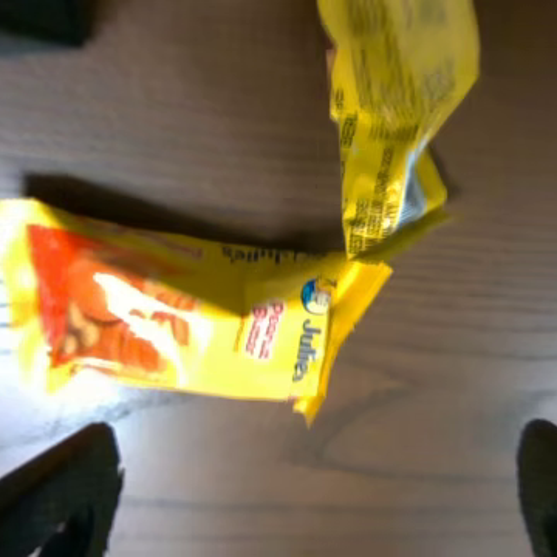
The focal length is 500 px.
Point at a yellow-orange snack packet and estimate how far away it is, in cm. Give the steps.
Position in the image: (177, 311)
Edge pixels: (8, 289), (339, 347)
Apparent span = √((339 − 8)² + (347 − 289)²) = 336 px
Real span ≈ 10.7 cm
Depth = focal length × real span ÷ apparent span = 500 × 10.7 ÷ 336 = 15.9 cm
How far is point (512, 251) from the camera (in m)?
0.21
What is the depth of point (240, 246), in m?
0.18
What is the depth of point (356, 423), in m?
0.22
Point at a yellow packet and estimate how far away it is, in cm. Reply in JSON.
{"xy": [406, 56], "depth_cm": 13.3}
